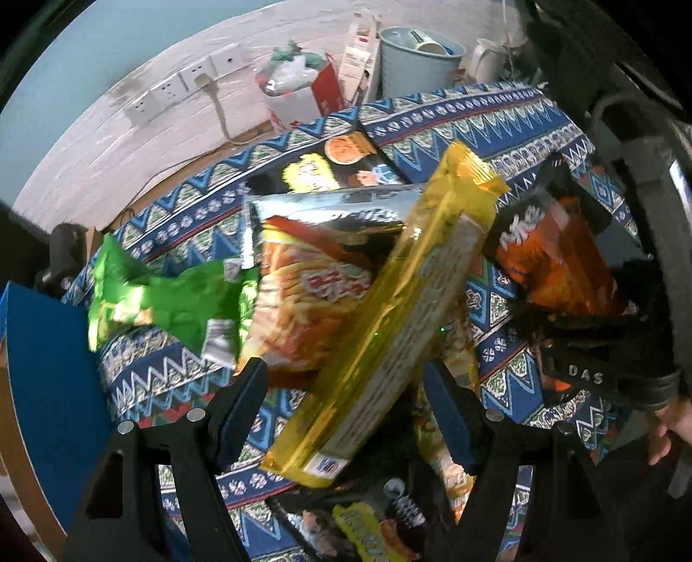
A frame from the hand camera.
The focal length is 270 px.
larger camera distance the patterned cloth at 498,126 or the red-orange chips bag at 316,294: the patterned cloth
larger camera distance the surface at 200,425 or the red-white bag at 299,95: the red-white bag at 299,95
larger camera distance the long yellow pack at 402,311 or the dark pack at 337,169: the dark pack
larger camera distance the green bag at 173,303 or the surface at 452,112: the surface at 452,112
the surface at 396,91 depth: 530 mm
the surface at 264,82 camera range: 391 mm
